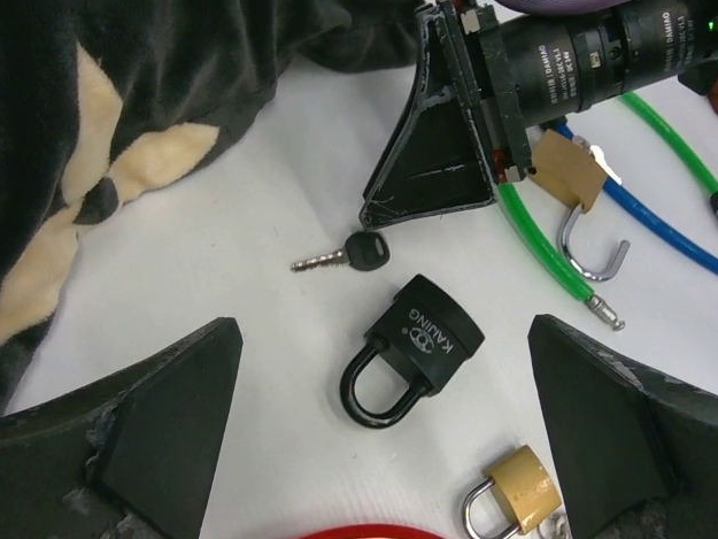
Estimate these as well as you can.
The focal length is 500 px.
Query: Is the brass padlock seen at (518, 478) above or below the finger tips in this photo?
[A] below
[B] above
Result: [A]
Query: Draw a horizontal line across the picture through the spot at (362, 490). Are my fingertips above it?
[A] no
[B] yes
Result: [B]
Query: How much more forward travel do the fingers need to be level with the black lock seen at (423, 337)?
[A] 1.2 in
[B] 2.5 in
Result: [B]
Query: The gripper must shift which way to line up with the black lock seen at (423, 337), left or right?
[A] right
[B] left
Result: [A]
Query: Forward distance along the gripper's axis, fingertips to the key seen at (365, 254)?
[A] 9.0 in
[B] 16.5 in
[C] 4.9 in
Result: [C]
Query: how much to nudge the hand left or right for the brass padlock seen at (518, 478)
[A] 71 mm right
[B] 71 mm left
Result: [A]
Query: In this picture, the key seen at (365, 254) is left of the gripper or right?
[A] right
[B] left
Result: [B]
